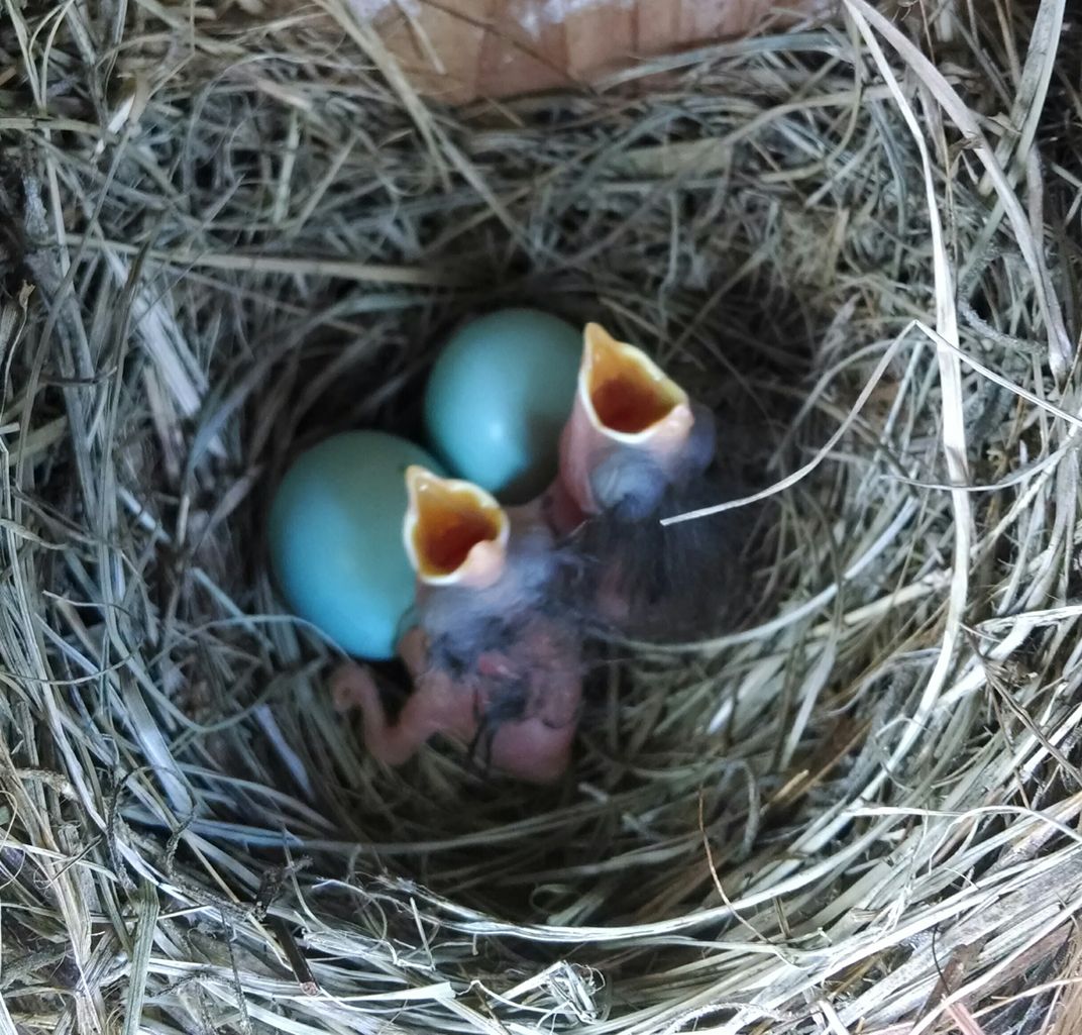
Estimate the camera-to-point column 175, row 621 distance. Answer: 14.3 centimeters
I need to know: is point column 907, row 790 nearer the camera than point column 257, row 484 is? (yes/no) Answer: Yes
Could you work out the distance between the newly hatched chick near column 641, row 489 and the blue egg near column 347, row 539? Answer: 2.7 centimeters
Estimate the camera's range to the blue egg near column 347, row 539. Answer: 14.7 centimeters
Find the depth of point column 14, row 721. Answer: 12.5 centimeters
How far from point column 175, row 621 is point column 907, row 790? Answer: 6.4 centimeters
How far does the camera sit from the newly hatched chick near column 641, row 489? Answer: 14.2 centimeters
